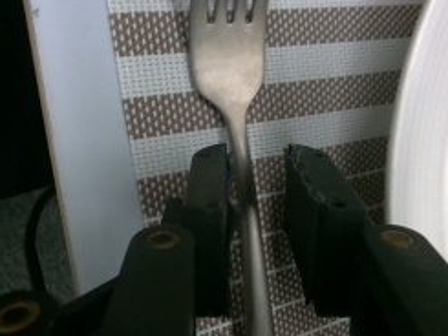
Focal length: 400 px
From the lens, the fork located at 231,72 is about 114 millimeters away.
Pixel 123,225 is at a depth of 111 millimeters.
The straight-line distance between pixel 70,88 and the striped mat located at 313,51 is 74 millimeters.
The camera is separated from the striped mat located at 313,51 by 125 millimeters.
